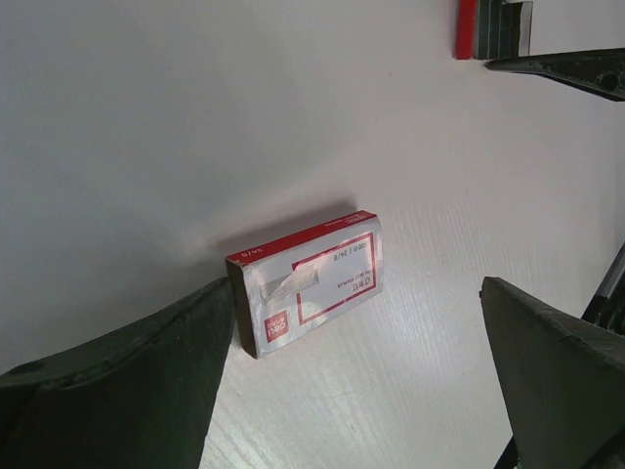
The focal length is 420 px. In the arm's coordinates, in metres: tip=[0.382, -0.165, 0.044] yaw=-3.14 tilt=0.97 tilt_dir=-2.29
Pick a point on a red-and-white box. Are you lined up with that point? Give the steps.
Red-and-white box: at (312, 278)
Where the gripper would land if lowered vertically: (314, 272)
Offset right in the image ≈ -0.001 m
Offset up in the image ≈ -0.002 m
Image right, in the arm's axes = (cos(yaw), sin(yaw)) = (cos(-3.14), sin(-3.14)) = (-1.000, -0.002)
Image up, in the arm's axes = (-sin(yaw), cos(yaw)) = (0.002, -1.000)
Move = offset right * image right + offset up * image up = -0.001 * (-1.000, -0.002) + (-0.002) * (0.002, -1.000) = (0.001, 0.002) m
Goal = tip + move = (0.382, -0.165) + (0.001, 0.002) = (0.383, -0.163) m
Length of the move = sqrt(0.001^2 + 0.002^2) = 0.002 m
Lined up (within 0.02 m)? 0.002 < 0.02, so yes
